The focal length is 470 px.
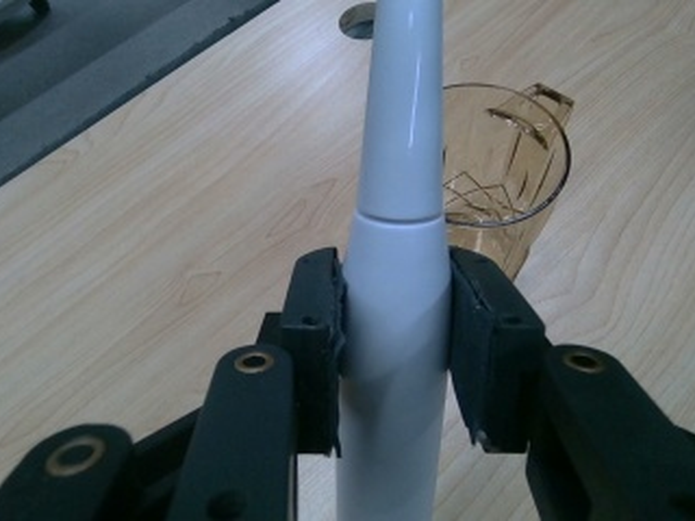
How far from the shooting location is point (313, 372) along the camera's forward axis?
77mm

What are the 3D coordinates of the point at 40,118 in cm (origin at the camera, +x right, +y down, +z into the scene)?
(-84.2, -39.0, 127.4)

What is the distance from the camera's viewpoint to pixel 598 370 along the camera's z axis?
0.228 feet

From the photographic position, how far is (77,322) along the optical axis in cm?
29.3

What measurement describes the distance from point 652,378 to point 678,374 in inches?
0.53

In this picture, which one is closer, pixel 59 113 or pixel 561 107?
pixel 561 107

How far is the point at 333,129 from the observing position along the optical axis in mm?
345

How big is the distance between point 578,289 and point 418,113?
224mm

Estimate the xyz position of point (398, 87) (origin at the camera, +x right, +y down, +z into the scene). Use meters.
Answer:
(0.009, -0.030, 0.081)

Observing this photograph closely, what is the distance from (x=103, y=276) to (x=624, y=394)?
1.030ft

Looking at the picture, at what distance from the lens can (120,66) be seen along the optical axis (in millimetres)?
1337

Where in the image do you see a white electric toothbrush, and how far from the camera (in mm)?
(400,163), 83 mm

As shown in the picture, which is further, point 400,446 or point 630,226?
point 630,226

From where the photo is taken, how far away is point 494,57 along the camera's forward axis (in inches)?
14.28

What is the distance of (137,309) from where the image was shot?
0.29m

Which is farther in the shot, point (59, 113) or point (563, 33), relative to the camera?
point (59, 113)

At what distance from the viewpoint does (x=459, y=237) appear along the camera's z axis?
0.616 ft

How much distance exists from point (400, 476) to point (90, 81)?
1.53m
